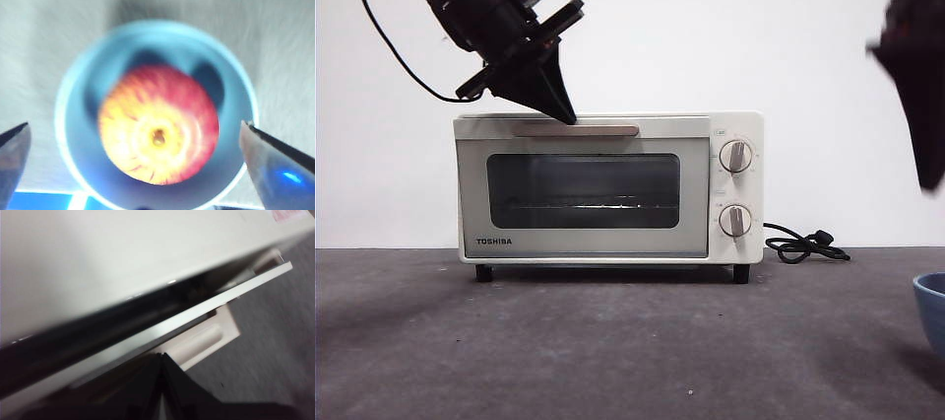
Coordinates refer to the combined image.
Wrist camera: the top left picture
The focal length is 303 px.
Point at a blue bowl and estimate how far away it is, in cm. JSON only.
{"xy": [74, 134], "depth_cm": 20.1}
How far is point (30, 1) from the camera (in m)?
0.237
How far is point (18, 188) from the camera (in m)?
0.094
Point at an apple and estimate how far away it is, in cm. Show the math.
Location: (160, 124)
Edge pixels: (110, 92), (208, 160)
Span in the image = sqrt((208 - 110)^2 + (160 - 92)^2) = 119 px
True span ≈ 7.3 cm
Distance = focal length * true span / span in the image = 303 * 7.3 / 119 = 18.6 cm
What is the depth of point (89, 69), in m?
0.203
